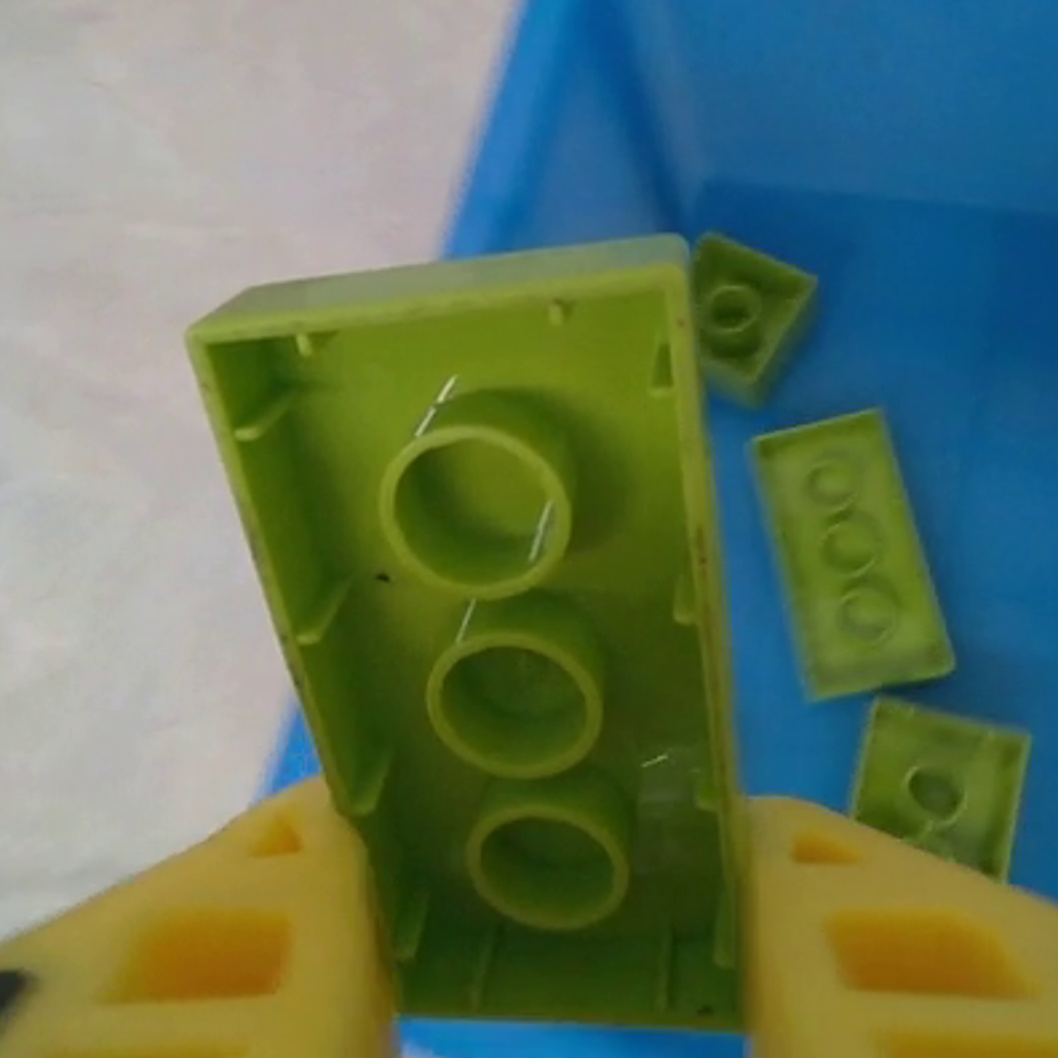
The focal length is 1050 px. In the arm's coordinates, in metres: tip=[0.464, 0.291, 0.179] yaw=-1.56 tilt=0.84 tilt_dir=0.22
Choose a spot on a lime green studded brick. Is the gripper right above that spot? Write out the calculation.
Lime green studded brick: at (861, 597)
Where the gripper would land: (565, 856)
Gap right in the picture ≈ 0.037 m
Gap up in the picture ≈ 0.055 m
Picture right, in the arm's axes = (cos(yaw), sin(yaw)) = (cos(-1.56), sin(-1.56)) = (0.011, -1.000)
Picture up, in the arm's axes = (-sin(yaw), cos(yaw)) = (1.000, 0.011)
Move = gap right * picture right + gap up * picture up = 0.037 * (0.011, -1.000) + 0.055 * (1.000, 0.011) = (0.055, -0.036) m
Target = tip + move = (0.464, 0.291) + (0.055, -0.036) = (0.519, 0.255) m
Length of the move = sqrt(0.055^2 + (-0.036)^2) = 0.066 m
Lined up (within 0.02 m)? 0.066 >= 0.02, so no
